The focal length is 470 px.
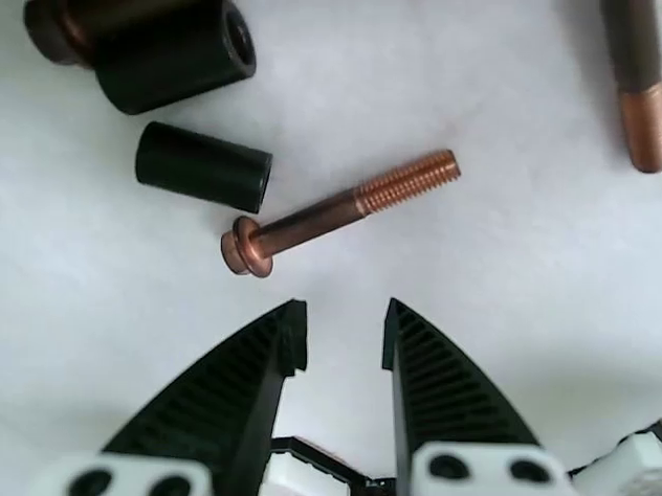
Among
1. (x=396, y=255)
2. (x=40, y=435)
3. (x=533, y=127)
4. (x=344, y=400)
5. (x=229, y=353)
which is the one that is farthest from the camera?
(x=40, y=435)

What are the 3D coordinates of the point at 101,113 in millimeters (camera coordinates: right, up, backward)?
(-69, 40, -143)

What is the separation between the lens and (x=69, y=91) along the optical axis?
139mm

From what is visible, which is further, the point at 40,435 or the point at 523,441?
the point at 40,435

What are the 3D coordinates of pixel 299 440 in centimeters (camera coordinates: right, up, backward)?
(-1.7, -10.1, -24.8)

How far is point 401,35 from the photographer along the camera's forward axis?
4.81 inches

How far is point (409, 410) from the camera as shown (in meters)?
0.09

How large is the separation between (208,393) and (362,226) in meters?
0.08

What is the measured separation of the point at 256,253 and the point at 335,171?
0.04 metres

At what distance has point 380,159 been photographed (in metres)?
0.14

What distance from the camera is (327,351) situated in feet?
0.66

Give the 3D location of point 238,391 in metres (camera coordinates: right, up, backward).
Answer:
(-0.019, -0.029, -0.097)

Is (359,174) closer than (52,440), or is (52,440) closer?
(359,174)

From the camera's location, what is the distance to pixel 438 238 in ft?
0.53

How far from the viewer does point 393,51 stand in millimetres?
125

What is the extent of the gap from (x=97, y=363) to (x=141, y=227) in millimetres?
91

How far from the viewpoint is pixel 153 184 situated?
13.8cm

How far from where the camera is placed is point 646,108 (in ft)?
0.40

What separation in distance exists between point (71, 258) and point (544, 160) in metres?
0.17

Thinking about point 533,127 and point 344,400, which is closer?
point 533,127

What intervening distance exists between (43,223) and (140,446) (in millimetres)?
122

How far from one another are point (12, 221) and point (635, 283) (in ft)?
0.73

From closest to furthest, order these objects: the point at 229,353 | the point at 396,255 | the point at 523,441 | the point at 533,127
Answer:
1. the point at 523,441
2. the point at 229,353
3. the point at 533,127
4. the point at 396,255
